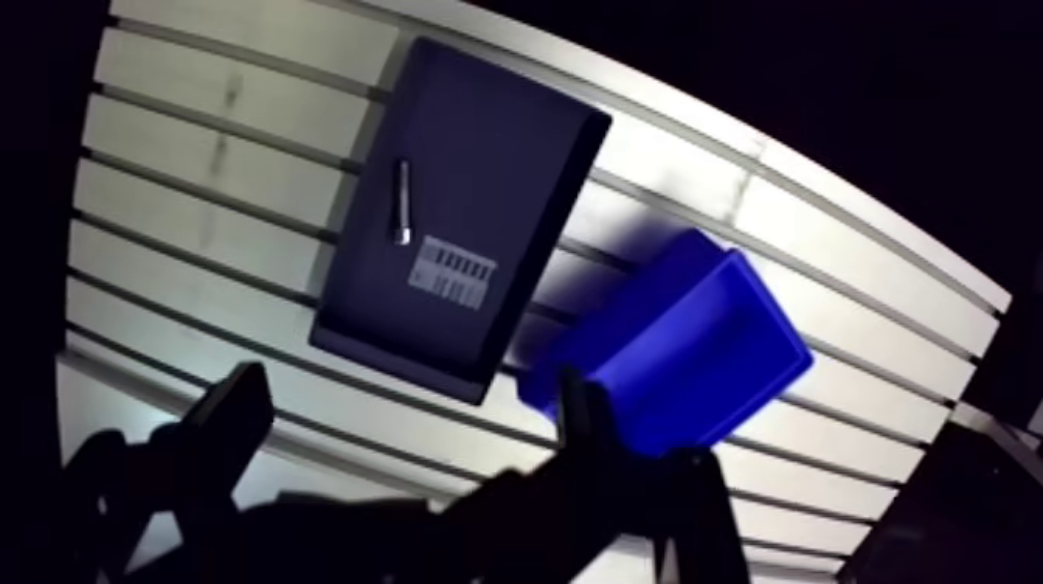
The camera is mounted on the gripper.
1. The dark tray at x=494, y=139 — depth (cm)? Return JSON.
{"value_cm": 36}
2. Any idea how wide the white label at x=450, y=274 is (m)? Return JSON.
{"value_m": 0.03}
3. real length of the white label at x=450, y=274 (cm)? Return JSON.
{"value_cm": 5}
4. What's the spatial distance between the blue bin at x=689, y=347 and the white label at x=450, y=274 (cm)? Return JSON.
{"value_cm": 18}
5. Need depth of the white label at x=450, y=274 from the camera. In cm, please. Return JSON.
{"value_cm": 39}
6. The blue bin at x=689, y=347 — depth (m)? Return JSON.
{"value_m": 0.42}
